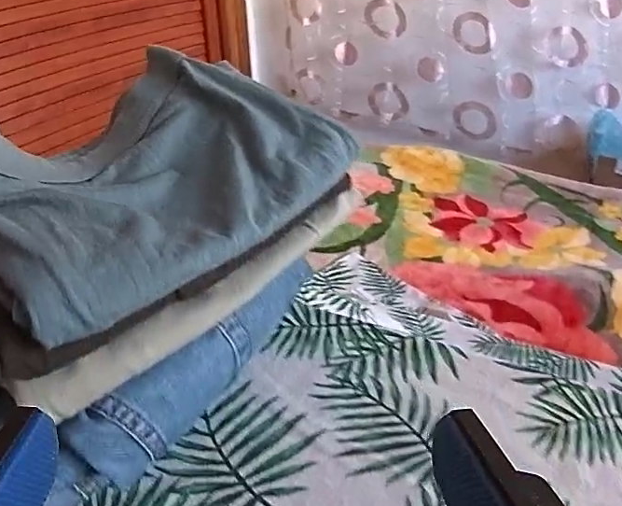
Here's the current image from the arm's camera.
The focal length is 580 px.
Comparing the spot at (381, 24) and the floral blanket at (574, 281), the smaller distance from the camera belongs to the floral blanket at (574, 281).
Given the spot at (372, 248) and the spot at (358, 425), the farther one from the lens is the spot at (372, 248).
The z-distance from the camera to the spot at (70, 438) is twenty-five centimetres.
Between the spot at (163, 350) and the spot at (484, 255), the more distant from the lens is the spot at (484, 255).
Relative to the camera, the spot at (213, 253) sits at a depth of thirty centimetres.
A string stretched from the spot at (70, 438) to the floral blanket at (574, 281) would measure eighty-six centimetres.
The distance separating the spot at (163, 350) and the spot at (484, 255) is roughly eighty centimetres.
